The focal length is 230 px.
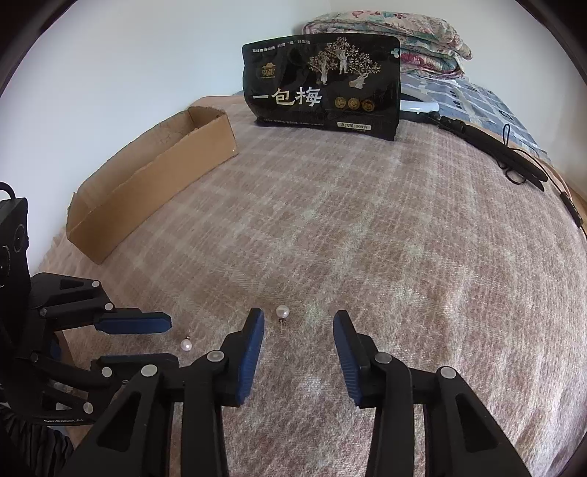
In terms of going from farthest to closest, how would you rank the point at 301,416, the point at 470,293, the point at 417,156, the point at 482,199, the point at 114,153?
the point at 114,153 > the point at 417,156 > the point at 482,199 > the point at 470,293 > the point at 301,416

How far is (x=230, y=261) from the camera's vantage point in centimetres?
17.7

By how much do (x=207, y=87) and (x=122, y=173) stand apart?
1.475ft

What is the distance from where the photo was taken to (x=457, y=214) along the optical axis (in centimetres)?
17.1

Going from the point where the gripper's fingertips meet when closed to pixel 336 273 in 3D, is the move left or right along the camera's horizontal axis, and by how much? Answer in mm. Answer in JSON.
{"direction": "right", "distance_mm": 28}

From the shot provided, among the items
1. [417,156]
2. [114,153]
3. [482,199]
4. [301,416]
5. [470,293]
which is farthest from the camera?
[114,153]

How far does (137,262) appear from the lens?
0.648 ft

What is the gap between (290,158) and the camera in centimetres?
25.2

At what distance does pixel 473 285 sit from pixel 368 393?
0.437ft

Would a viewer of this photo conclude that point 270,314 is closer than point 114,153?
Yes

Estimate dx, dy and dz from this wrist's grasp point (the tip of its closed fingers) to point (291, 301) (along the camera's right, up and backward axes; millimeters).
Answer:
(-4, 5, -22)

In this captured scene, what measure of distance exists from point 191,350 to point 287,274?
3.56 inches

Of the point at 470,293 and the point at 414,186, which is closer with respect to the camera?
the point at 470,293

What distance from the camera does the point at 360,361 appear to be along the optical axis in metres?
0.073

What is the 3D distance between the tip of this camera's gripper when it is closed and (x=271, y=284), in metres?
0.040

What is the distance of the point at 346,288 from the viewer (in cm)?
15.0

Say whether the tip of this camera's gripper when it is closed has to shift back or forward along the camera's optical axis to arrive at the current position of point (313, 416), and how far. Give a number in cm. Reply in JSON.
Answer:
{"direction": "back", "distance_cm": 2.2}

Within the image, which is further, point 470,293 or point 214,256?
point 214,256

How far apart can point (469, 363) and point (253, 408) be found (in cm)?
14.2

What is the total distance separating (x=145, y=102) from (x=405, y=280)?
67.2cm

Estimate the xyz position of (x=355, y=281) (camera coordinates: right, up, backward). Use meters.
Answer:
(0.041, -0.019, -0.151)

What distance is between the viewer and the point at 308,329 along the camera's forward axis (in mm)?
138

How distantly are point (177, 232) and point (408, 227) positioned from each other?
220 millimetres

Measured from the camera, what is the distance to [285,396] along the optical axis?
0.116 m

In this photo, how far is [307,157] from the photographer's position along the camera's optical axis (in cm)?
24.8

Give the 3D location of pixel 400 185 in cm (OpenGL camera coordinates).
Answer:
(10.5, 7.0, -20.2)

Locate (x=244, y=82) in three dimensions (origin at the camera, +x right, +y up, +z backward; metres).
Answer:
(-0.082, 0.274, -0.275)
